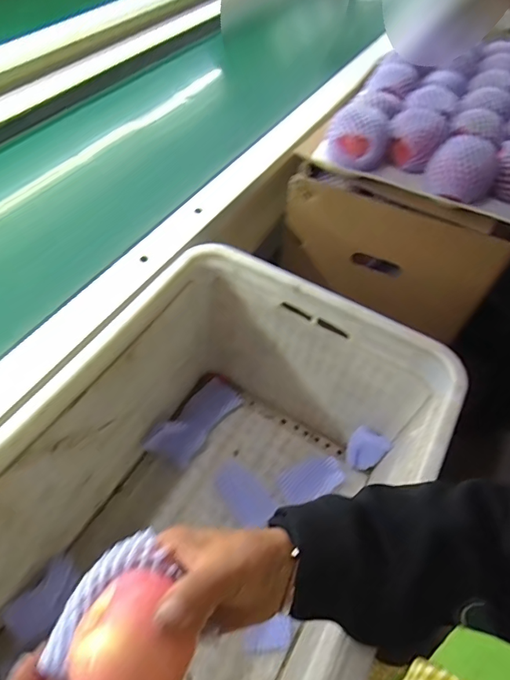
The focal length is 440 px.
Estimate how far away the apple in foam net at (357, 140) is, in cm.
58.9
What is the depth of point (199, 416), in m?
0.672
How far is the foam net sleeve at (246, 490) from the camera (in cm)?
63.9
